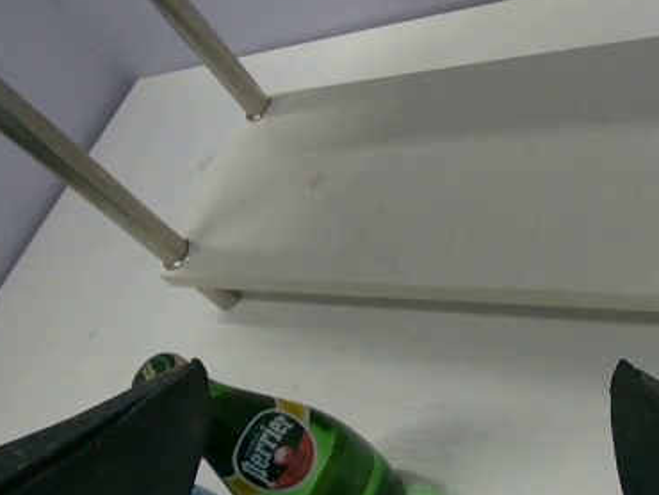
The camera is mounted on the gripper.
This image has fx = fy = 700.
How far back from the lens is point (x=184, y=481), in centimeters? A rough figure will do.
14 cm

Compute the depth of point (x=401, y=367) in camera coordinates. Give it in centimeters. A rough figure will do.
48 cm

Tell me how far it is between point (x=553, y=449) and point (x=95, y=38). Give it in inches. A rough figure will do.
33 in

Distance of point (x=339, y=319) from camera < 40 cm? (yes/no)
no

